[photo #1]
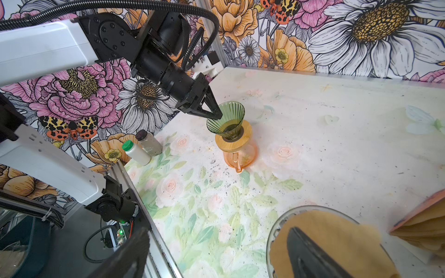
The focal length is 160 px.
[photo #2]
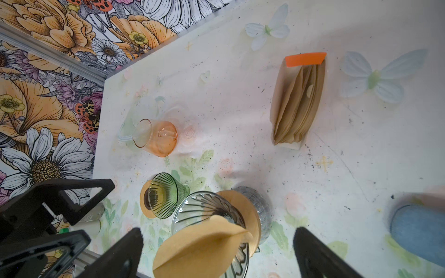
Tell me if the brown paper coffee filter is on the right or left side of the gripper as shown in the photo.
right
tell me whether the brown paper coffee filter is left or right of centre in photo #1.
right
